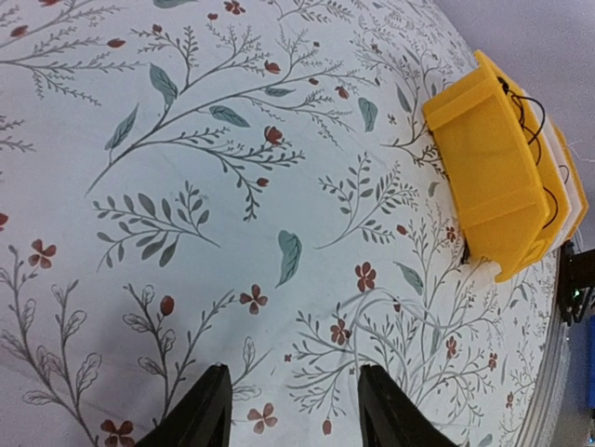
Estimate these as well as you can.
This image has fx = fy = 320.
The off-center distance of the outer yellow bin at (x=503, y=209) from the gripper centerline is 15.3 centimetres to the right.
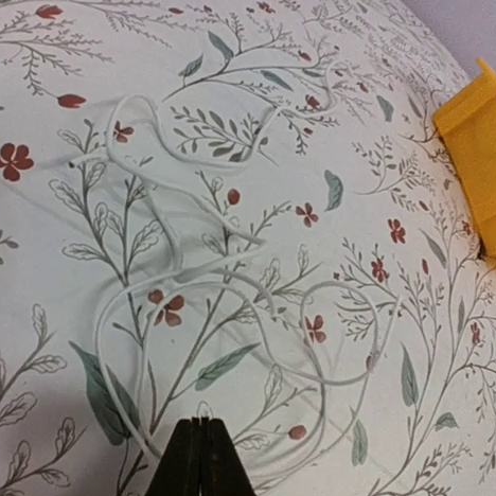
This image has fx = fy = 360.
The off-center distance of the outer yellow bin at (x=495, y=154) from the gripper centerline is 23.7 centimetres to the right.
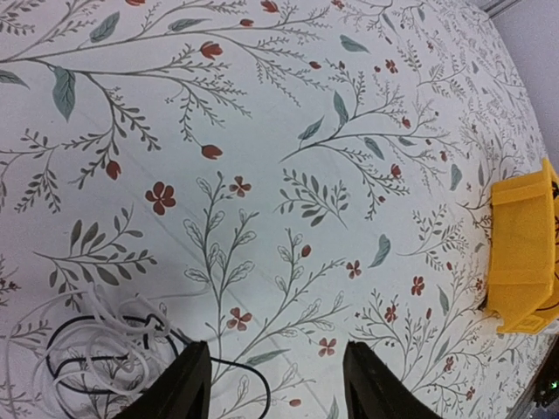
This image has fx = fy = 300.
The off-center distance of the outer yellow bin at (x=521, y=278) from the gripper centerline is 23.6 centimetres to the right.
